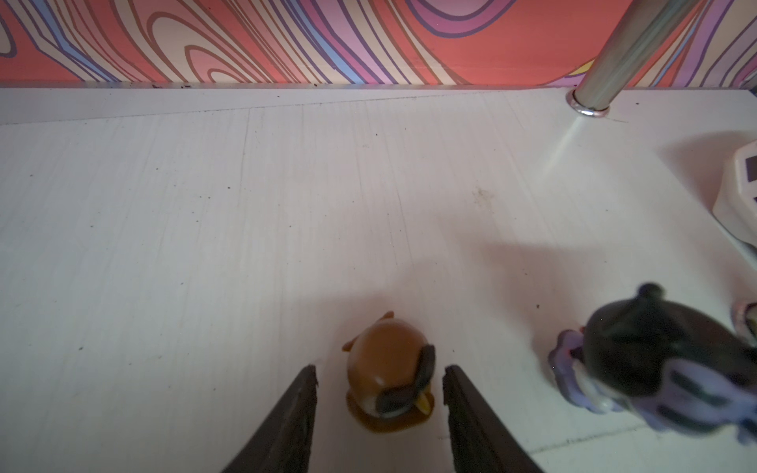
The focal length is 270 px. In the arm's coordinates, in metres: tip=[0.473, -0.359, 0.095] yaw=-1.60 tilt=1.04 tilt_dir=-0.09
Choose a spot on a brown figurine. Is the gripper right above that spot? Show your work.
Brown figurine: at (385, 352)
Where the gripper would land: (380, 381)
Error right in the picture ≈ -0.001 m
Error up in the picture ≈ 0.004 m
Picture right, in the arm's axes = (cos(yaw), sin(yaw)) = (cos(-1.60), sin(-1.60)) = (-0.029, -1.000)
Picture up, in the arm's axes = (-sin(yaw), cos(yaw)) = (1.000, -0.029)
Move = error right * picture right + error up * picture up = -0.001 * (-0.029, -1.000) + 0.004 * (1.000, -0.029) = (0.004, 0.001) m
Goal = tip + move = (0.473, -0.359) + (0.004, 0.001) = (0.477, -0.358) m
Distance to move = sqrt(0.004^2 + 0.001^2) = 0.004 m
Lined up (within 0.02 m)? 0.004 < 0.02, so yes
